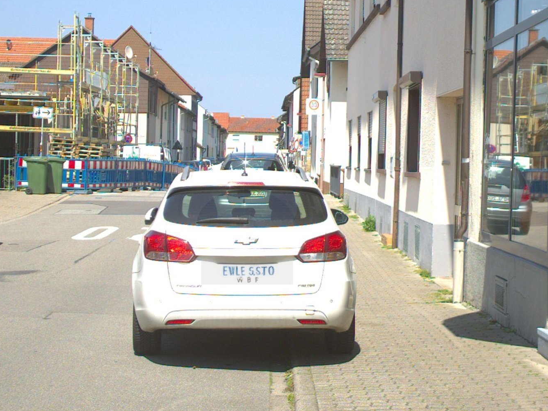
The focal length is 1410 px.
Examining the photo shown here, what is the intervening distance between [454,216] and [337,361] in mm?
8044

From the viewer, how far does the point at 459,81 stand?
17.8m

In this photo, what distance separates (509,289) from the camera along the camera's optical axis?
1321 centimetres

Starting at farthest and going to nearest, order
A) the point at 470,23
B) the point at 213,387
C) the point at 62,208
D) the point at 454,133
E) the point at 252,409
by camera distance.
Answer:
the point at 62,208 > the point at 454,133 > the point at 470,23 > the point at 213,387 > the point at 252,409

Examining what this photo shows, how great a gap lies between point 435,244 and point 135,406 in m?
11.1

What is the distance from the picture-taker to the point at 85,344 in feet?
39.1

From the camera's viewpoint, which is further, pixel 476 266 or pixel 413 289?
pixel 413 289

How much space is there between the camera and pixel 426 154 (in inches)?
871

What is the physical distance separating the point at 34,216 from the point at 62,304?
18.3 meters

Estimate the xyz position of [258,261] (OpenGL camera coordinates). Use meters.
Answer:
(-0.11, -0.41, -10.55)

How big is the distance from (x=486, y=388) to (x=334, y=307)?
1.39 metres

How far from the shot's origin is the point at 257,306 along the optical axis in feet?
34.1

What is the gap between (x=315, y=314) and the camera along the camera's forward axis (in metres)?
10.5

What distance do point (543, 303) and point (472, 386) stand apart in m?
2.02

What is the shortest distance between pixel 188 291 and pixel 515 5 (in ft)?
19.3

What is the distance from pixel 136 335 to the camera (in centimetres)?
1270

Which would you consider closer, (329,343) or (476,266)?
(329,343)

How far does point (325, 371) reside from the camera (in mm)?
10730

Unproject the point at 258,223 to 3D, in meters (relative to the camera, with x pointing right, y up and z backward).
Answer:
(-0.12, -0.13, -10.56)

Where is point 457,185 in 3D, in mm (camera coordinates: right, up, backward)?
(2470, 275, -19012)

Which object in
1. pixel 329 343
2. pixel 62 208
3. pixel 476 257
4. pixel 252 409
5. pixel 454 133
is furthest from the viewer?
pixel 62 208

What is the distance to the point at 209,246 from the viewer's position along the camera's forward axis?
416 inches

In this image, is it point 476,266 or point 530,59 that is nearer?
point 530,59
